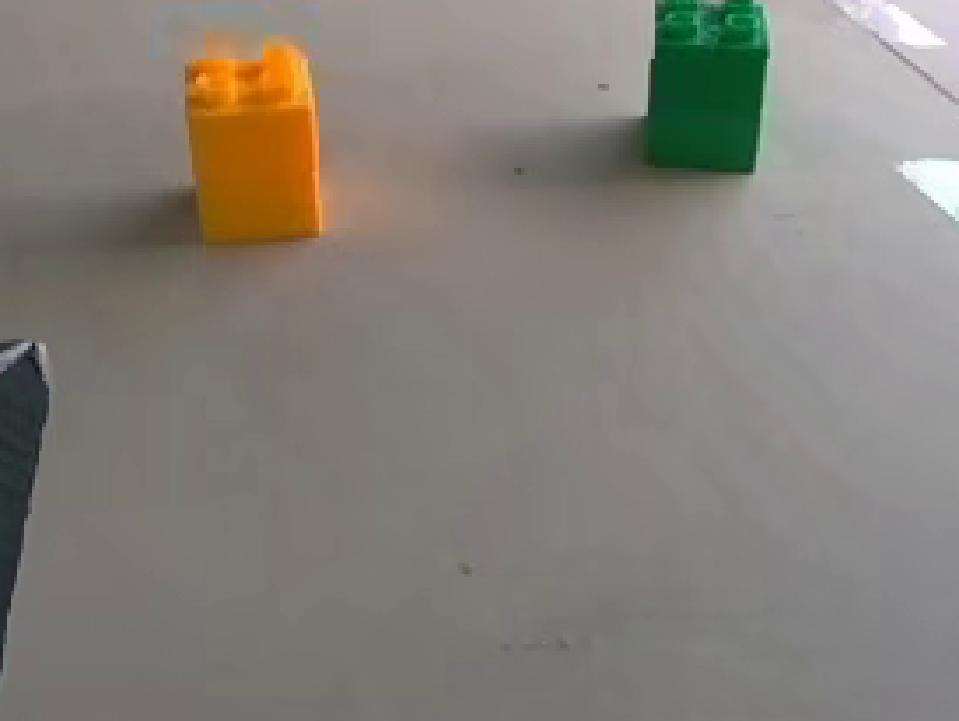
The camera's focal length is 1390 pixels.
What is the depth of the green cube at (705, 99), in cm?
38.1
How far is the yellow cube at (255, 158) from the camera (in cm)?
35.1
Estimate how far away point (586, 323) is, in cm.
32.5
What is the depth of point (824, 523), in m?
0.27
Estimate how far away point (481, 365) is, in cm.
31.3
